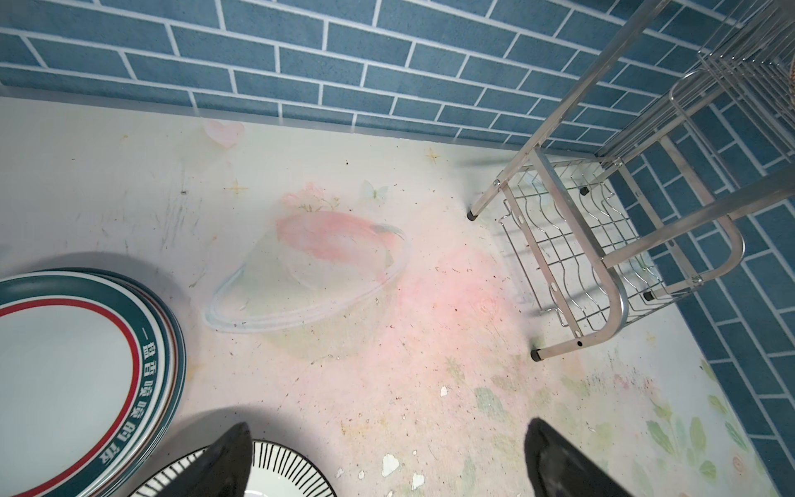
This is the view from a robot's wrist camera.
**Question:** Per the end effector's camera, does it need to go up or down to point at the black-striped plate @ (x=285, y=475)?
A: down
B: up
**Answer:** A

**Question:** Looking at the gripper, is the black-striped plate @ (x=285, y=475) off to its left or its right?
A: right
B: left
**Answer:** B

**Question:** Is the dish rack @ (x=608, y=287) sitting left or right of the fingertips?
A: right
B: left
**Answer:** A

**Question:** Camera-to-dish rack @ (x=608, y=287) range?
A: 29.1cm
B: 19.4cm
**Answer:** A

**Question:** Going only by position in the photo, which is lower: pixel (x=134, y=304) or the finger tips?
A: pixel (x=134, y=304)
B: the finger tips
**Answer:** B

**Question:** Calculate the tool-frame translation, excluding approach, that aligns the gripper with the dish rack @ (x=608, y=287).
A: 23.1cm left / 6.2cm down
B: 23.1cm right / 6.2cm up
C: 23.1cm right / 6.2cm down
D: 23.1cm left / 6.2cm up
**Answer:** C

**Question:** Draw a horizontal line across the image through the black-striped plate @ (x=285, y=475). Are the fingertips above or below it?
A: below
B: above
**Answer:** B

